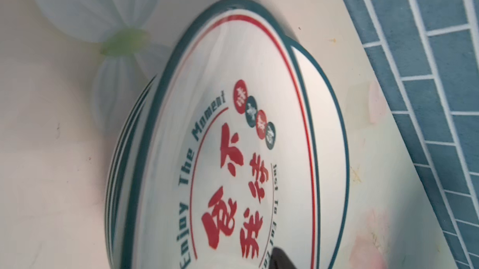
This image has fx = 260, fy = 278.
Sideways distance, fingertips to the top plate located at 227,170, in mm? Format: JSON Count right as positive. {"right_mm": 15}
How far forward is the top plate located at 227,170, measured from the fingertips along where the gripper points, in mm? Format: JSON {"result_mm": 74}
